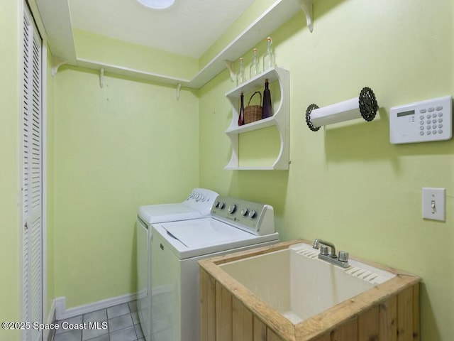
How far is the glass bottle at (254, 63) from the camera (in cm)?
179.1
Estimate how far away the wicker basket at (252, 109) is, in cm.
166.9
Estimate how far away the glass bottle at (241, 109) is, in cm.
182.1
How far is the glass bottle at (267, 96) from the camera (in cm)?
160.3
